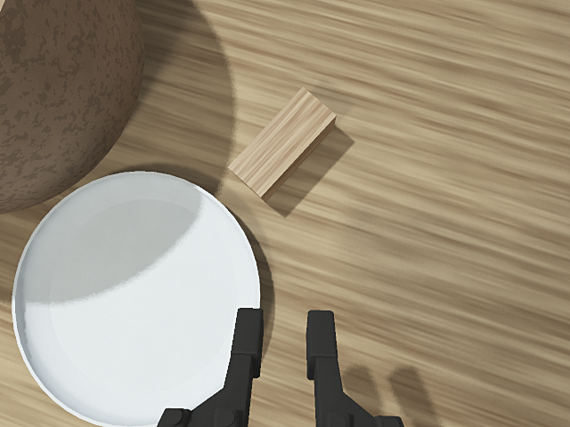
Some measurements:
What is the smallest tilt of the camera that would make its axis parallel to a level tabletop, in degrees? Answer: 83
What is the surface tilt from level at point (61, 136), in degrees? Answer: 87
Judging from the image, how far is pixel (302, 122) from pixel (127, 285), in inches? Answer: 5.7
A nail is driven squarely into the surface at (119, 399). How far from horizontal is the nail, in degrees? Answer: 70
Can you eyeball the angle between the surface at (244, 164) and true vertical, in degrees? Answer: 90
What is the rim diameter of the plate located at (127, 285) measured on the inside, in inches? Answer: 5.7
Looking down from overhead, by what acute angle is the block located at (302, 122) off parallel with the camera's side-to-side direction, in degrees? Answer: 47
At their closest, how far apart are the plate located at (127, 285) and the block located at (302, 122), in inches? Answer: 0.7
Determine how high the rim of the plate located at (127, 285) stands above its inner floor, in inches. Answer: 0.4
